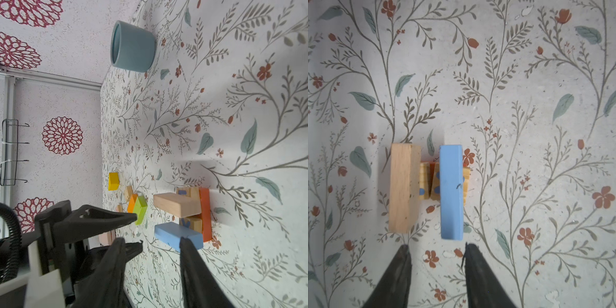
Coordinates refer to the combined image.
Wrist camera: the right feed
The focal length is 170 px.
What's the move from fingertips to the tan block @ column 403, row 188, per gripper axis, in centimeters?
left by 2.5 centimetres / up by 1.3 centimetres / forward by 3.9 centimetres
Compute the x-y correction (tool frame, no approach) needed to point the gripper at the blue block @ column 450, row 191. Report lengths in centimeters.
right by 0.8 centimetres / up by 1.4 centimetres
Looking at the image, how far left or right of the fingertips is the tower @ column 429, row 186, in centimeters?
left by 0.8 centimetres
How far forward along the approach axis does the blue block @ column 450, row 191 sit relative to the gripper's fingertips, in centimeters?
approximately 3.3 centimetres
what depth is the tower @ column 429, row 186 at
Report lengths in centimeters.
approximately 15.3 centimetres
